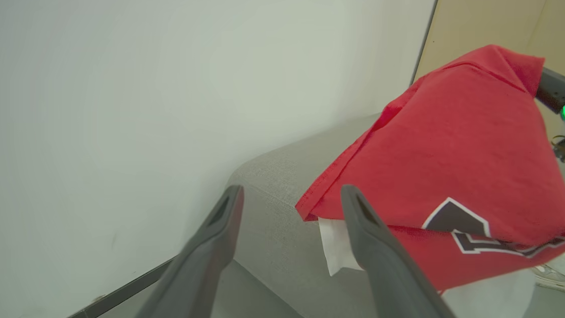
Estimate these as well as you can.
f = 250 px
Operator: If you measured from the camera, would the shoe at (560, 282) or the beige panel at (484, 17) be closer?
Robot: Closer: the shoe
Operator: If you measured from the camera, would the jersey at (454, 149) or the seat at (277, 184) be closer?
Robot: Closer: the jersey
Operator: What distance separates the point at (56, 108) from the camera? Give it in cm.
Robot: It's about 36.9 cm away.
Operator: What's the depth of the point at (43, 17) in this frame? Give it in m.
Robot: About 0.318 m from the camera.
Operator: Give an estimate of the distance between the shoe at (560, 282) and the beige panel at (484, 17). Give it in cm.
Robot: Roughly 110.5 cm.
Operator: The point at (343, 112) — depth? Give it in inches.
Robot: 41.9 in from the camera.
